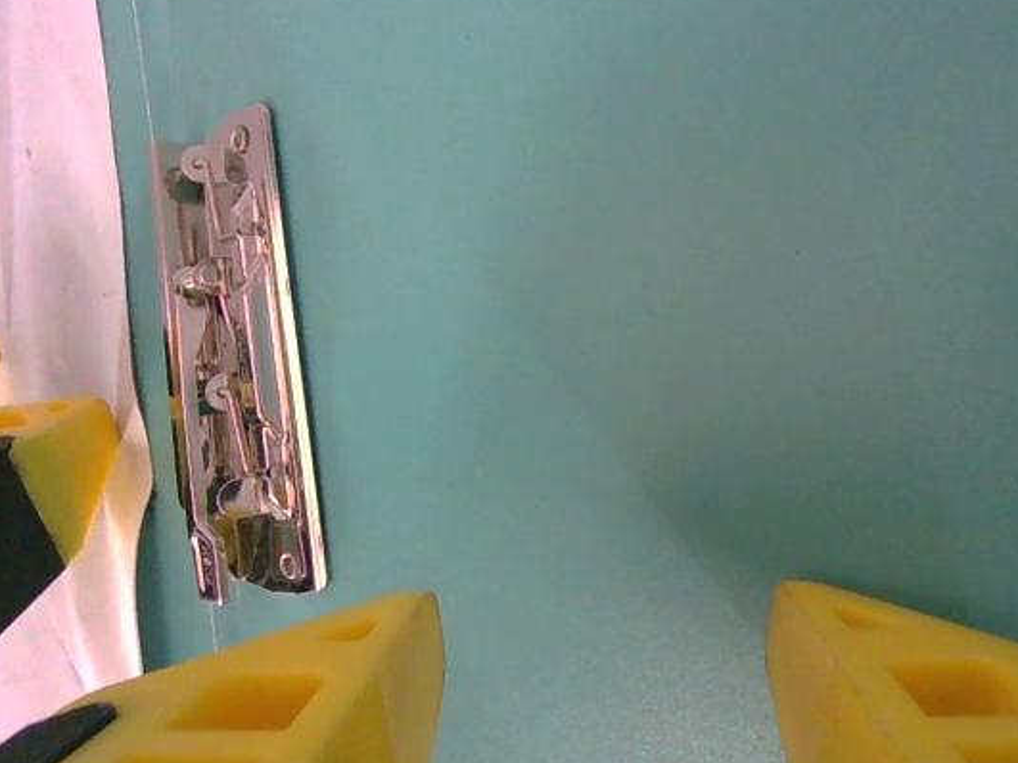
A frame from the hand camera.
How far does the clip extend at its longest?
9.4 cm

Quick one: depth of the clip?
15.3 cm

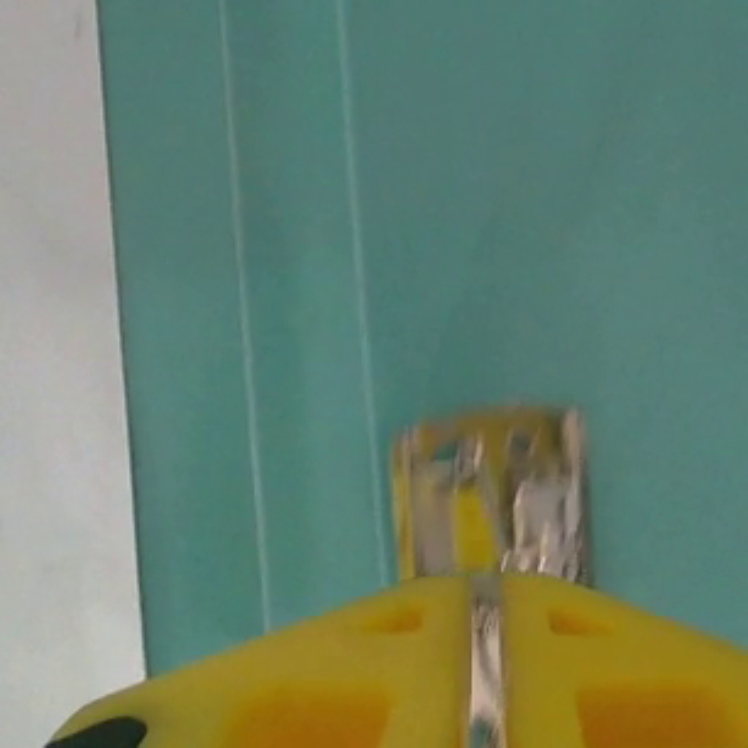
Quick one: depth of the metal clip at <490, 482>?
16.7 cm

